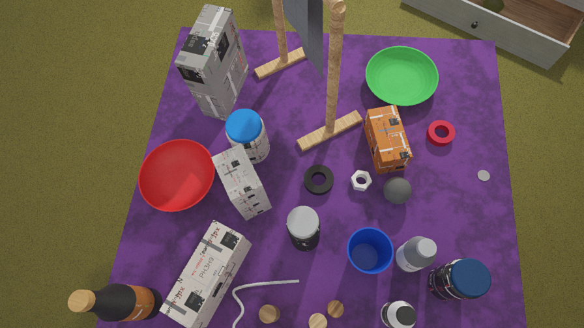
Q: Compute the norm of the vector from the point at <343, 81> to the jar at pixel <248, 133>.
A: 31 cm
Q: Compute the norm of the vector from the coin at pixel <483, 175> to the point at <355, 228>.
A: 30 cm
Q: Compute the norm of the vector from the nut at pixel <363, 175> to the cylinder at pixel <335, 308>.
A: 28 cm
